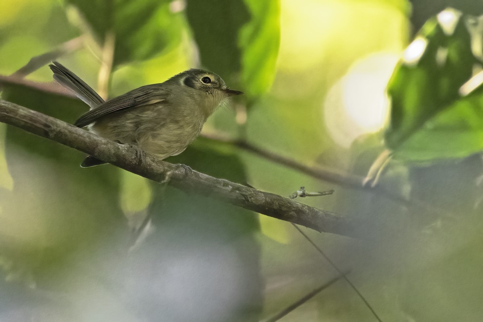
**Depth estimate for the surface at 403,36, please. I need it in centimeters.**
33.9

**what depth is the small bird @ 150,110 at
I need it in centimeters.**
31.6

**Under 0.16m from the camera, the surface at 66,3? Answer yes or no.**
No.

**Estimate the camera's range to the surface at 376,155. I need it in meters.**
0.325

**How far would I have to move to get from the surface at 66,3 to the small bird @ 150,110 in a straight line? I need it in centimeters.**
7.1

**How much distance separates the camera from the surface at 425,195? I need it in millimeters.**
325

